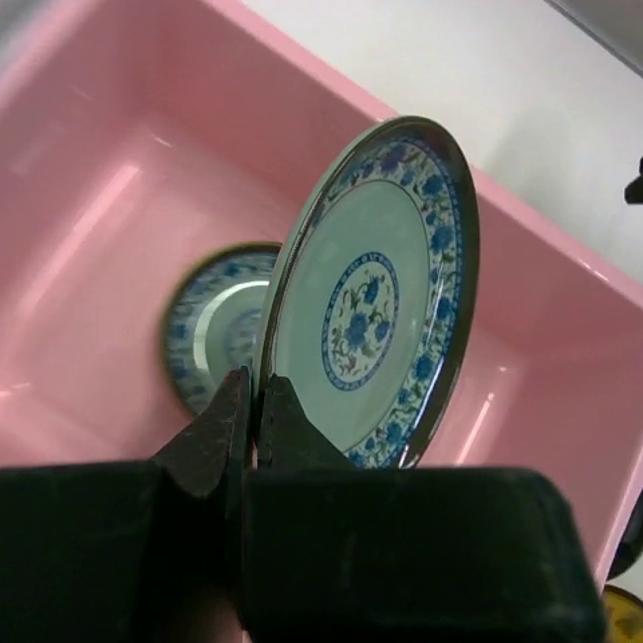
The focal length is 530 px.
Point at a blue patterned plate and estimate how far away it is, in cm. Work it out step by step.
Pixel: (212, 322)
Edge pixels: (190, 411), (230, 248)
Size in pixels = √((230 - 190)² + (411 - 248)²) = 168 px
Real size ≈ 12.2 cm
Distance = focal length × real size / size in pixels = 530 × 12.2 / 168 = 38.5 cm
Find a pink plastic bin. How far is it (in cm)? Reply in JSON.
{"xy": [152, 134], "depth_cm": 41.3}
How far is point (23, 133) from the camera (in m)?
0.290
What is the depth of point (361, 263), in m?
0.189
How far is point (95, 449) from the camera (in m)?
0.372
